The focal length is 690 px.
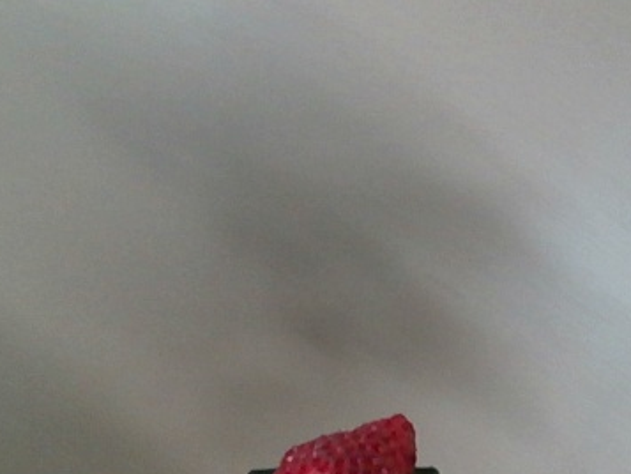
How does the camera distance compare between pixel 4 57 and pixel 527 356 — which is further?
pixel 4 57

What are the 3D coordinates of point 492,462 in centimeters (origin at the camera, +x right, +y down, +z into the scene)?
(6.7, 8.6, 25.1)

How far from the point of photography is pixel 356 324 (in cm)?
26.0

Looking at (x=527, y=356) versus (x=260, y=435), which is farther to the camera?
(x=260, y=435)

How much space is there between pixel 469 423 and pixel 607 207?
0.095 meters

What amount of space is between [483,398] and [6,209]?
8.21 inches

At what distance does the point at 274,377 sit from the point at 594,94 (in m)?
0.160

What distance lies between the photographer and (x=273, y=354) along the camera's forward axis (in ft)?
0.884

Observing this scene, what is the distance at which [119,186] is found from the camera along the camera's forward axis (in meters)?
0.284

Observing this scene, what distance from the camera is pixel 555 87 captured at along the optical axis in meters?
0.239

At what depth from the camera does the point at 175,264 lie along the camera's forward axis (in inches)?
10.97

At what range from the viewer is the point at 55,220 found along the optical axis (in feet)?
0.955

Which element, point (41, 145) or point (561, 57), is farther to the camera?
point (41, 145)

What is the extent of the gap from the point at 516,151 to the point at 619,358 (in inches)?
3.31

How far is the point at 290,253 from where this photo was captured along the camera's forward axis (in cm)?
26.6

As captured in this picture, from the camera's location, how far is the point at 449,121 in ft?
0.818

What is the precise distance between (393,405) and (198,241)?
9.9cm

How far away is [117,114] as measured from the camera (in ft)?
0.929

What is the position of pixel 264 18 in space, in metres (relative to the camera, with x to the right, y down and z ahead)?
(-0.019, -0.083, 0.266)

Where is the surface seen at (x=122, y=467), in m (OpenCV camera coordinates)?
(-0.079, 0.095, 0.287)

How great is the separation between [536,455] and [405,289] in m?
0.079
